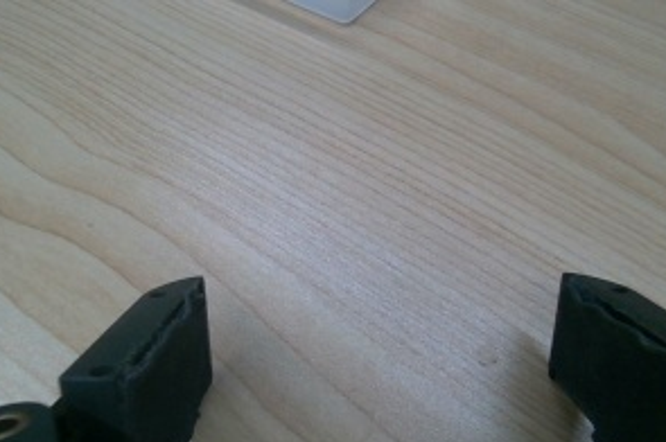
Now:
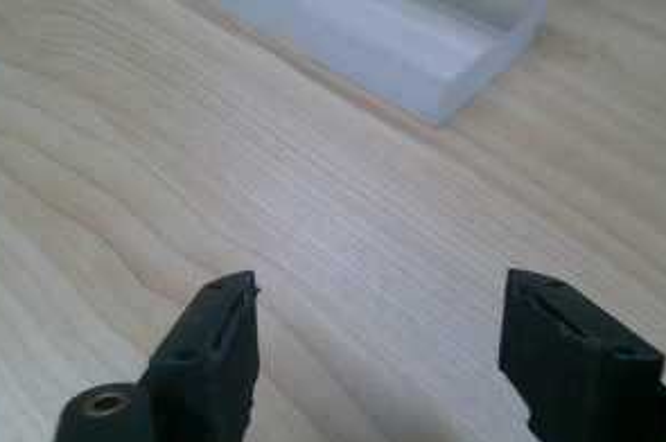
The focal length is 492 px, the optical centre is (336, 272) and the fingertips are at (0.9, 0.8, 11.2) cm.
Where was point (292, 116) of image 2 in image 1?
[182, 26]
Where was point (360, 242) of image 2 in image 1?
[273, 153]
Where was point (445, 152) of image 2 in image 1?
[358, 49]
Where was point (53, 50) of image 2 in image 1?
out of view
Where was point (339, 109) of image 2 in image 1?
[236, 15]
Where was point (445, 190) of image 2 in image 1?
[358, 87]
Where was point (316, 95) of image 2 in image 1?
[209, 4]
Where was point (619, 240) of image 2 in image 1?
[556, 123]
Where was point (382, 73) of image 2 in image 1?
out of view
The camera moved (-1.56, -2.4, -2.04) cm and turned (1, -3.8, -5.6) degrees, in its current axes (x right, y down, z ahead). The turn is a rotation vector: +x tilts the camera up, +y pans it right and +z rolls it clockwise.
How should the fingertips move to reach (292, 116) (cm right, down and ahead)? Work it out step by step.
Same point in image 1: (182, 26)
Lens distortion: small
With the camera's turn undone = (182, 26) rotated by (-1, 3.8, 5.6) degrees = (242, 29)
Parallax in y = 29 - 116 = -87 px
Pixels from centre = 29 - 272 = -243 px
Depth = (focal length * move down - pixels from centre * move ahead) / parallax = (492 * (-2.4) - (-243) * (-2.04)) / (-87) = (-1180.8 - 495.72) / (-87) = -1676.52 / (-87) = 19.3 cm
Right of the camera = (x - centre x) * depth / focal length = (292 - 336) * 19.3 / 492 = -1.7 cm
Down from the camera = (y - centre y) * depth / focal length = (116 - 272) * 19.3 / 492 = -6.1 cm
Offset = (right, down, depth) - fingertips = (-1.7, -6.1, 19.3) - (0.9, 0.8, 11.2) = (-2.6, -6.9, 8.1) cm
Is that point where the fingertips would close? no
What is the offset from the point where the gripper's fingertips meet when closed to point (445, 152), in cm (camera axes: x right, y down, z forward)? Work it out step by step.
Same point in image 1: (358, 49)
Lens distortion: small
With the camera's turn undone = (358, 49) rotated by (-1, 3.8, 5.6) degrees = (412, 63)
Parallax in y = 63 - 152 = -89 px
Pixels from centre = 63 - 272 = -209 px
Depth = (focal length * move down - pixels from centre * move ahead) / parallax = (492 * (-2.4) - (-209) * (-2.04)) / (-89) = (-1180.8 - 426.36) / (-89) = -1607.16 / (-89) = 18.1 cm
Right of the camera = (x - centre x) * depth / focal length = (445 - 336) * 18.1 / 492 = 4.0 cm
Down from the camera = (y - centre y) * depth / focal length = (152 - 272) * 18.1 / 492 = -4.4 cm
Offset = (right, down, depth) - fingertips = (4.0, -4.4, 18.1) - (0.9, 0.8, 11.2) = (3.1, -5.2, 6.9) cm
Is that point where the fingertips would close? no
